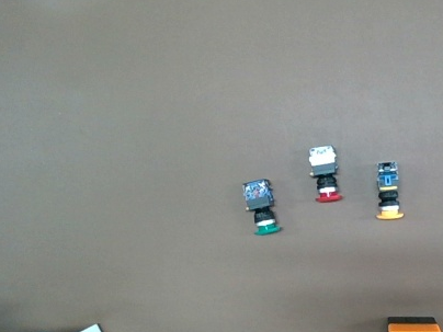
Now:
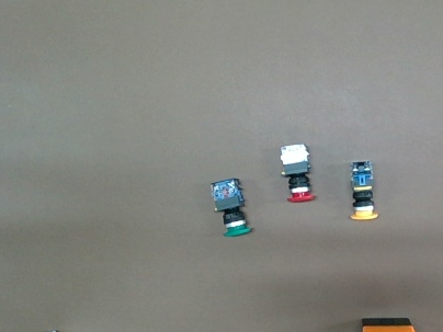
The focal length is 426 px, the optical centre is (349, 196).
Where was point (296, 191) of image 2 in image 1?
[324, 191]
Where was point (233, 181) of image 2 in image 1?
[263, 181]
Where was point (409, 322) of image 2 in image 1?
[434, 321]
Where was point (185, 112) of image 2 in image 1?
[219, 116]
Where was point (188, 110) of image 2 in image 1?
[221, 114]
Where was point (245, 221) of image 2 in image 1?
[274, 220]
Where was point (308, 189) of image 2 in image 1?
[335, 189]
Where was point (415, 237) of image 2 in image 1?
[440, 236]
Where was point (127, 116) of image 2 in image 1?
[165, 121]
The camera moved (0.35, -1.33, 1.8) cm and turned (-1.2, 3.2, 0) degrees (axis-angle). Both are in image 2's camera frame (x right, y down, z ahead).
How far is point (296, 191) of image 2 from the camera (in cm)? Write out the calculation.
Match in image 1: (324, 191)
Lens distortion: small
Corrected for the turn = (324, 191) rotated by (1.2, -3.2, 0) degrees = (300, 182)
Disparity in y = 182 − 191 = -9 px, too small to triangulate
Estimated depth ≈ 58.4 cm
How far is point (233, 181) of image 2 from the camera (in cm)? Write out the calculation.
Match in image 1: (263, 181)
Lens distortion: small
Corrected for the turn = (263, 181) rotated by (1.2, -3.2, 0) degrees = (238, 172)
Disparity in y = 172 − 181 = -9 px, too small to triangulate
Estimated depth ≈ 58.8 cm
